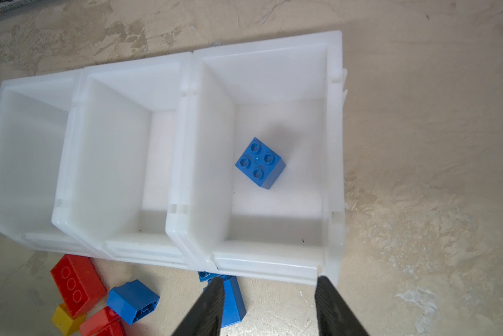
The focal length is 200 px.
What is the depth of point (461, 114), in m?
0.19
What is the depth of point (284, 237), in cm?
21.1
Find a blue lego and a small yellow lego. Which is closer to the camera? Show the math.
Blue lego: pixel (260, 163), depth ≈ 18.6 cm
Small yellow lego: pixel (67, 324), depth ≈ 24.4 cm
Comparison: 18.6 < 24.4
Answer: blue lego
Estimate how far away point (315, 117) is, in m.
0.22
